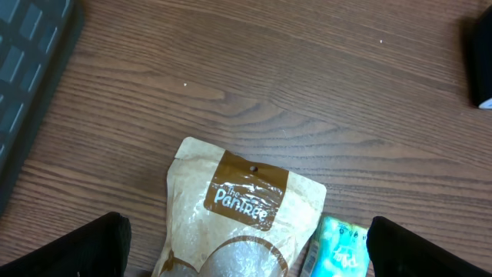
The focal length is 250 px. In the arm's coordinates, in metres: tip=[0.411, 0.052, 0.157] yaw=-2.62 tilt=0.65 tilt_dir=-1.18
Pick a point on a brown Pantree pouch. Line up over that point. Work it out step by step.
Brown Pantree pouch: at (244, 206)
Spot straight below the gripper: (230, 203)
Gap right in the image ≈ 0.013 m
Gap up in the image ≈ -0.003 m
Image right, in the arm's axes = (cos(yaw), sin(yaw)) = (cos(-2.62), sin(-2.62)) = (-0.867, -0.498)
Image up, in the arm's axes = (-sin(yaw), cos(yaw)) = (0.498, -0.867)
Move = gap right × image right + gap up × image up = 0.013 × (-0.867, -0.498) + (-0.003) × (0.498, -0.867) = (-0.013, -0.004) m
Target = tip + move = (0.411, 0.052) + (-0.013, -0.004) = (0.398, 0.048) m
Distance to move = √((-0.013)² + (-0.004)²) = 0.014 m
Already lined up (within 0.02 m)? 0.014 < 0.02, so yes
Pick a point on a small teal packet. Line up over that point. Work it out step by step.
Small teal packet: at (337, 258)
Spot straight below the gripper: (230, 203)
Gap right in the image ≈ 0.100 m
Gap up in the image ≈ -0.049 m
Image right, in the arm's axes = (cos(yaw), sin(yaw)) = (cos(-2.62), sin(-2.62)) = (-0.867, -0.498)
Image up, in the arm's axes = (-sin(yaw), cos(yaw)) = (0.498, -0.867)
Move = gap right × image right + gap up × image up = 0.100 × (-0.867, -0.498) + (-0.049) × (0.498, -0.867) = (-0.111, -0.007) m
Target = tip + move = (0.411, 0.052) + (-0.111, -0.007) = (0.300, 0.045) m
Distance to move = √((-0.111)² + (-0.007)²) = 0.111 m
Already lined up (within 0.02 m)? 0.111 ≥ 0.02, so no
